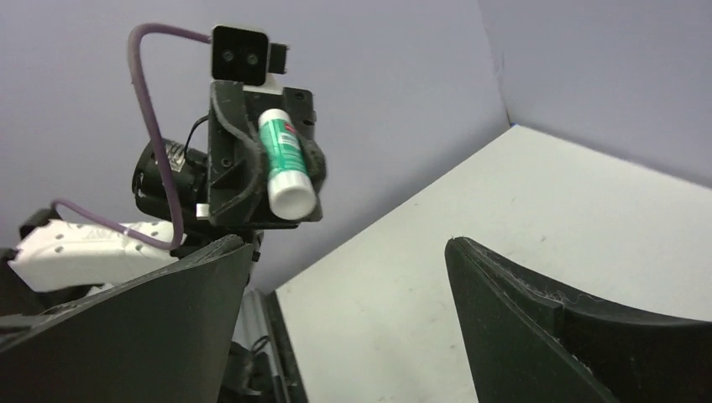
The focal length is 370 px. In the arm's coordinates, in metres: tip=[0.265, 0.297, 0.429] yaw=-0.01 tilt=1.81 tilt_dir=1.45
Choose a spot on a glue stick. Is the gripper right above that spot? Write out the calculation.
Glue stick: at (290, 189)
Spot straight below the gripper: below the picture
Error right in the picture ≈ -0.018 m
Error up in the picture ≈ 0.027 m
Picture right, in the arm's axes = (cos(yaw), sin(yaw)) = (cos(-0.01), sin(-0.01)) = (1.000, -0.010)
Picture up, in the arm's axes = (-sin(yaw), cos(yaw)) = (0.010, 1.000)
Move = error right × picture right + error up × picture up = -0.018 × (1.000, -0.010) + 0.027 × (0.010, 1.000) = (-0.018, 0.027) m
Goal = tip + move = (0.265, 0.297) + (-0.018, 0.027) = (0.247, 0.324) m
Length of the move = √((-0.018)² + 0.027²) = 0.032 m
Lined up (within 0.02 m)? 0.032 ≥ 0.02, so no
